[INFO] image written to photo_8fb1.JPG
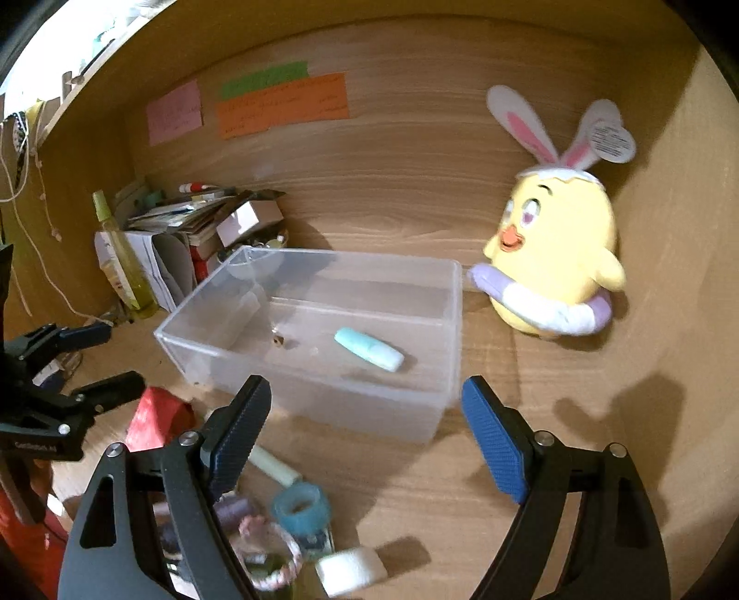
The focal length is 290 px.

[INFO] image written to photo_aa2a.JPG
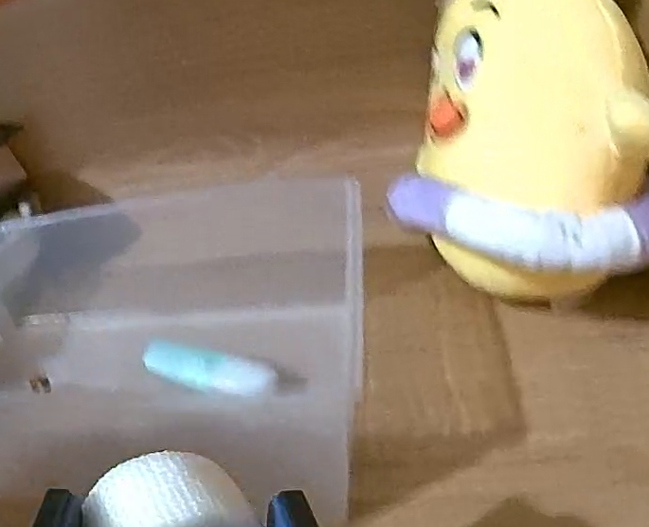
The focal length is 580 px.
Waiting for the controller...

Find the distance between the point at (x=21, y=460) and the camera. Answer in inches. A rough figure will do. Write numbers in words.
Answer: eight inches
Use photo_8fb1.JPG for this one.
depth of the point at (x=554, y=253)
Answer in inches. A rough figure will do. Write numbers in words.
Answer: eight inches
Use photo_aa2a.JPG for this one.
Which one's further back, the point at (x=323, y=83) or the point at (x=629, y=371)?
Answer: the point at (x=323, y=83)
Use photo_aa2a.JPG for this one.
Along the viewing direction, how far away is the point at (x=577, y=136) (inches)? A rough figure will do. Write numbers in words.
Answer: ten inches
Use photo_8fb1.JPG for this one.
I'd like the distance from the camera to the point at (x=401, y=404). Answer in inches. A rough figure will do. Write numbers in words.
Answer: seven inches
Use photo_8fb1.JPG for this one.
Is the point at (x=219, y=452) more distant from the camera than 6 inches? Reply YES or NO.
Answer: NO
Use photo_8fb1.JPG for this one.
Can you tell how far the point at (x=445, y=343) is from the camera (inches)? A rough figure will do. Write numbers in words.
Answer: eleven inches
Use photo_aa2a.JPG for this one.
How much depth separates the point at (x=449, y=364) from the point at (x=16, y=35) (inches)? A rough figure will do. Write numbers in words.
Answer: three inches
